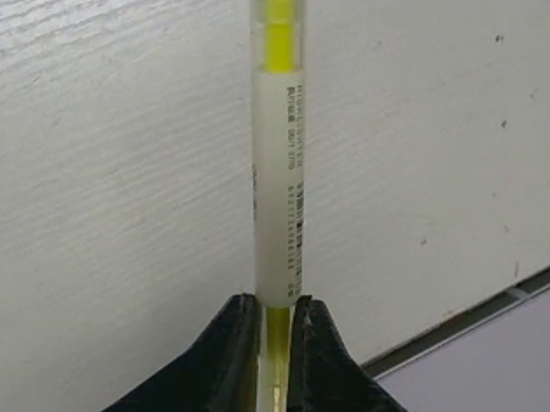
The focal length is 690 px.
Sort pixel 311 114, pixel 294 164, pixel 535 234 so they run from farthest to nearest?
pixel 535 234 → pixel 311 114 → pixel 294 164

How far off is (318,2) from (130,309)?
13.7 centimetres

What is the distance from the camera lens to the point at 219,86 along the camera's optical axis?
0.853ft

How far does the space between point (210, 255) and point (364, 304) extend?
0.067m

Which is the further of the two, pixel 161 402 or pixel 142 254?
pixel 142 254

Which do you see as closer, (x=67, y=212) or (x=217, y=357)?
(x=217, y=357)

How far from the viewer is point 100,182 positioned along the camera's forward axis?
25.5 centimetres

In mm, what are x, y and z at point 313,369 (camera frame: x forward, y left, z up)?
(99, -6, -24)

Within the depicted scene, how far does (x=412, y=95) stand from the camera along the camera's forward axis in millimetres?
276

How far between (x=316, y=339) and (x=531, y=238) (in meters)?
0.210

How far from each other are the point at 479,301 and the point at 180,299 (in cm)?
12.8

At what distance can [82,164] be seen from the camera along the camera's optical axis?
0.831ft

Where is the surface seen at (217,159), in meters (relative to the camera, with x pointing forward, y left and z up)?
(0.263, 0.022, 0.017)

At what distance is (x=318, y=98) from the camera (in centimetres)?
26.8

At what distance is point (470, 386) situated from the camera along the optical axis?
29.4 centimetres

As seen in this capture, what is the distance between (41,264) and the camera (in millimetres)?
254

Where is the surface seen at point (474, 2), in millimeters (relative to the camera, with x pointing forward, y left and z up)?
(277, -81, 82)

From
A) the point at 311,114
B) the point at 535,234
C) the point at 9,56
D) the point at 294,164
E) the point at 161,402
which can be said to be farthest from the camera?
the point at 535,234

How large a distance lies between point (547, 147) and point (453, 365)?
102 mm

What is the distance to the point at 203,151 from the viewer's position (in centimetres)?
26.2

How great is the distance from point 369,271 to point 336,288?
0.62 inches

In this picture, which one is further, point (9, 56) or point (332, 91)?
point (332, 91)

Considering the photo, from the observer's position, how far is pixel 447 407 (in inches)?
11.54
